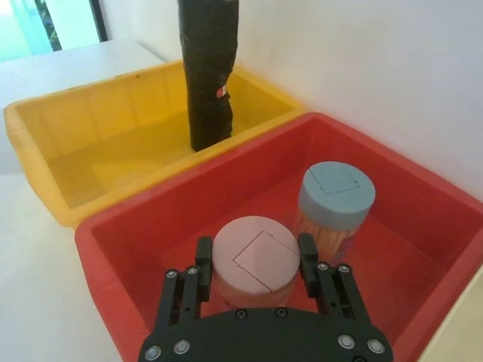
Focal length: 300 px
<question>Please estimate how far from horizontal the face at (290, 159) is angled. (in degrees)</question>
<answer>roughly 88°</answer>
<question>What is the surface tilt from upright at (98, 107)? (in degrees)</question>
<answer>roughly 2°</answer>
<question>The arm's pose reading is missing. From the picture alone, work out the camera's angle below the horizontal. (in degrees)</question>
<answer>roughly 45°</answer>
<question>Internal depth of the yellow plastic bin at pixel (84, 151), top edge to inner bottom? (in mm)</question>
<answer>roughly 69 mm</answer>
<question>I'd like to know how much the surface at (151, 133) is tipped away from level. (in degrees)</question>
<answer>roughly 2°</answer>
